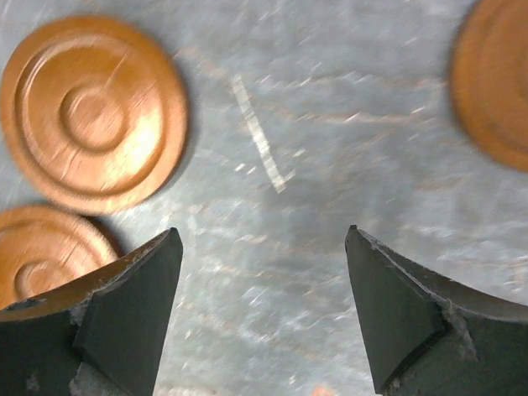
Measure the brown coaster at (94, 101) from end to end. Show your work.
Actual size ≈ 10.8 cm
Endpoints: (66, 18), (121, 208)
Size in pixels = √((121 − 66)² + (208 − 18)²) = 198 px
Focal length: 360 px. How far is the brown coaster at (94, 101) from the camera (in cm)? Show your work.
Depth = focal length × actual size ÷ size in pixels = 360 × 10.8 ÷ 198 = 19.6 cm
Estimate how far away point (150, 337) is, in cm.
11.0
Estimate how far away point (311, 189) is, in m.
0.210
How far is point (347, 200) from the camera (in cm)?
21.0
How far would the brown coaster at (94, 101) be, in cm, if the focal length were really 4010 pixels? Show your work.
Depth = focal length × actual size ÷ size in pixels = 4010 × 10.8 ÷ 198 = 218.7 cm
